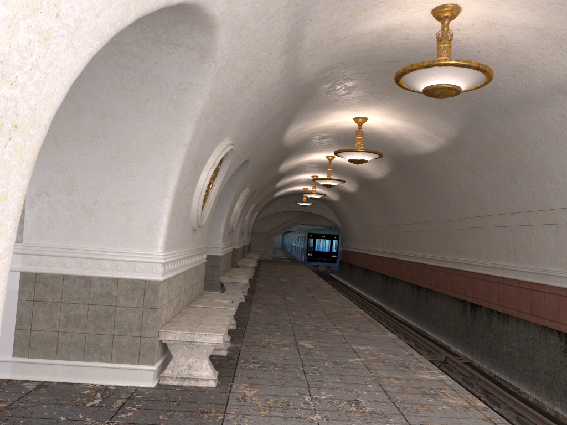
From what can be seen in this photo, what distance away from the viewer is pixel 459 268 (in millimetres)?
11646

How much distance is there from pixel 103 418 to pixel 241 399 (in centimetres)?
118

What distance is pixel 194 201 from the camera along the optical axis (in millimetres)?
5732

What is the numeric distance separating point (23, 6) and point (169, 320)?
400cm

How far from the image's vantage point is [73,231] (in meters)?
4.56

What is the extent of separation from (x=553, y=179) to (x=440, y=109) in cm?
215

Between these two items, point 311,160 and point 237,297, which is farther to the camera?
point 311,160

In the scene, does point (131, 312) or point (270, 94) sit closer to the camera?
point (131, 312)

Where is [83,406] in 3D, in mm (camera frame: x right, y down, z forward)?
(-1594, 1545, 3910)

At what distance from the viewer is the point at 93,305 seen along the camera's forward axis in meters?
4.53

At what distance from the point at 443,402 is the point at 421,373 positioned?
982mm

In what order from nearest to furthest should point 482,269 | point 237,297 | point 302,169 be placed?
1. point 237,297
2. point 482,269
3. point 302,169

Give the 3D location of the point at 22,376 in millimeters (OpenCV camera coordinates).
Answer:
(-2380, 1496, 4475)

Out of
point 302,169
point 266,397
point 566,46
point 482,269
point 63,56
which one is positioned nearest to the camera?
point 63,56

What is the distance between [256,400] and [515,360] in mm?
6633

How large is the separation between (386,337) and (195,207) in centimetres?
385

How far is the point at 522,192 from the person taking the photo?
840 centimetres

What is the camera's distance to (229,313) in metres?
5.84

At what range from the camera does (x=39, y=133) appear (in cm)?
187

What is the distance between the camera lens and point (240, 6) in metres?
3.40

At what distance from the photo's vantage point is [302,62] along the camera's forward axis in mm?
5843

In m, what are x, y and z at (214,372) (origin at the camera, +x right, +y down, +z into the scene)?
(-0.66, 1.55, 4.73)

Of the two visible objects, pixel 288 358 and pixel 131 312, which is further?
pixel 288 358
